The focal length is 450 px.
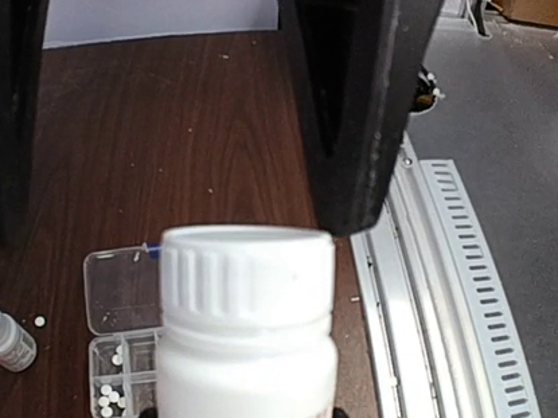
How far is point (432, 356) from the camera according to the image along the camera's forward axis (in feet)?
1.057

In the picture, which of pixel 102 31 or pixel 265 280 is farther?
pixel 102 31

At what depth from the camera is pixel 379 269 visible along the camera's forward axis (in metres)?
0.370

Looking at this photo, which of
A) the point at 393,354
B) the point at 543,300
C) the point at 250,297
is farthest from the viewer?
the point at 543,300

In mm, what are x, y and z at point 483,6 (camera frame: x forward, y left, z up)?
(635, -337, 323)

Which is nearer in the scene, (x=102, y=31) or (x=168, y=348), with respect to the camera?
(x=168, y=348)

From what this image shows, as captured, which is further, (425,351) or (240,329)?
(425,351)

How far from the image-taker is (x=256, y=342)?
0.064 m

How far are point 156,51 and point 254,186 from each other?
0.907ft

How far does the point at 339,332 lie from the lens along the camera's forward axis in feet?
1.098

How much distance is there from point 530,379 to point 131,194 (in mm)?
387

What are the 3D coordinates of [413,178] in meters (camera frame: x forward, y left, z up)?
(0.435, -0.133, 0.030)

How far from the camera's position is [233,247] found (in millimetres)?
64

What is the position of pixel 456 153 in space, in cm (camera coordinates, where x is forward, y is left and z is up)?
(45.9, -19.1, 5.8)

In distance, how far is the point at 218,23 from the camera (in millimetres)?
657

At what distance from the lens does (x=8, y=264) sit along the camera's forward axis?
1.170ft

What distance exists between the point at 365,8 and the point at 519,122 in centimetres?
51.3

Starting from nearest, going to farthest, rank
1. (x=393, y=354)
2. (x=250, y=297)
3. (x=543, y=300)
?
(x=250, y=297) < (x=393, y=354) < (x=543, y=300)

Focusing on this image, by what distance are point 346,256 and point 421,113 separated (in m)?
0.218

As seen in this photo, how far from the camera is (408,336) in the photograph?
1.094 feet

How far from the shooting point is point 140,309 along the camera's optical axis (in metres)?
0.339

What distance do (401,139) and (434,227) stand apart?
342 mm
